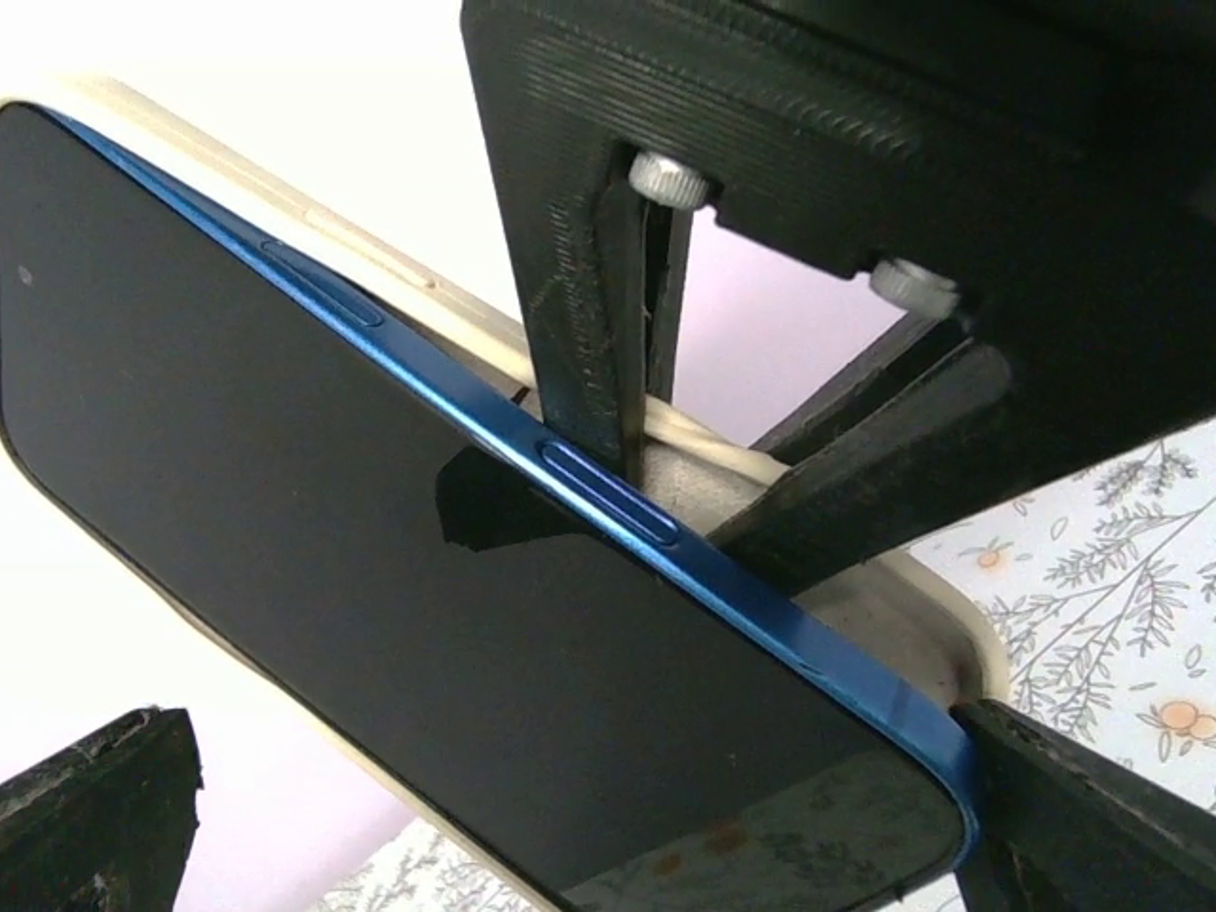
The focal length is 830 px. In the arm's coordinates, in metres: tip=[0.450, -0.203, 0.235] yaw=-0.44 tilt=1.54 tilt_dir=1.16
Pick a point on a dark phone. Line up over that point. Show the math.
Dark phone: at (546, 656)
Spot straight below the gripper: (671, 847)
Gap right in the image ≈ 0.002 m
Gap up in the image ≈ 0.011 m
Image right, in the arm's axes = (cos(yaw), sin(yaw)) = (cos(-0.44), sin(-0.44)) = (0.905, -0.426)
Image up, in the arm's axes = (-sin(yaw), cos(yaw)) = (0.426, 0.905)
Move = gap right × image right + gap up × image up = 0.002 × (0.905, -0.426) + 0.011 × (0.426, 0.905) = (0.006, 0.009) m
Goal = tip + move = (0.450, -0.203) + (0.006, 0.009) = (0.456, -0.194) m
Distance to move = √(0.006² + 0.009²) = 0.011 m
Lined up before the move (within 0.02 m)? 0.011 < 0.02, so yes
